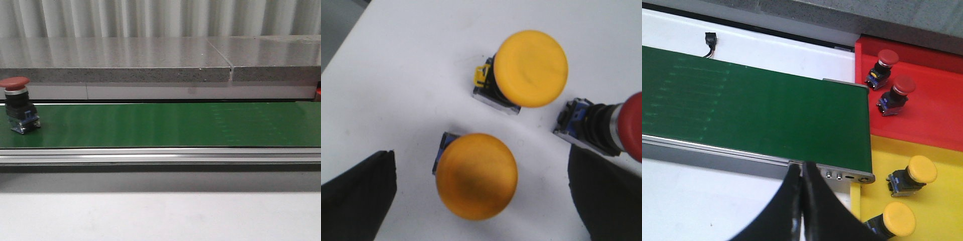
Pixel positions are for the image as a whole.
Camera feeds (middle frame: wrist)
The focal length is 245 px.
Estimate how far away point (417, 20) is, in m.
0.190
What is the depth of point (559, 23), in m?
0.210
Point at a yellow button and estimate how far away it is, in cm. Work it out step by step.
Location: (476, 175)
Edge pixels: (474, 220), (476, 133)
Span in the image = sqrt((476 - 474)^2 + (220 - 133)^2) = 87 px
Physical span ≈ 3.9 cm
Distance from the camera = focal length * physical span / span in the image = 245 * 3.9 / 87 = 11.0 cm
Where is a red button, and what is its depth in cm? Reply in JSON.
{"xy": [617, 128], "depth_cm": 13.2}
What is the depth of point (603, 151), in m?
0.173
